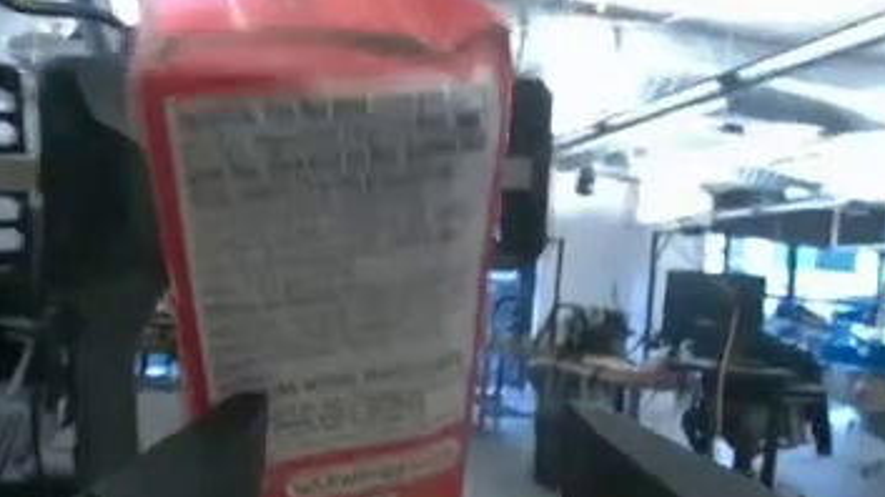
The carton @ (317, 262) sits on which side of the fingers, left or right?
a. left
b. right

a. left

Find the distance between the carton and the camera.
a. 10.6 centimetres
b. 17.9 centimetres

a. 10.6 centimetres

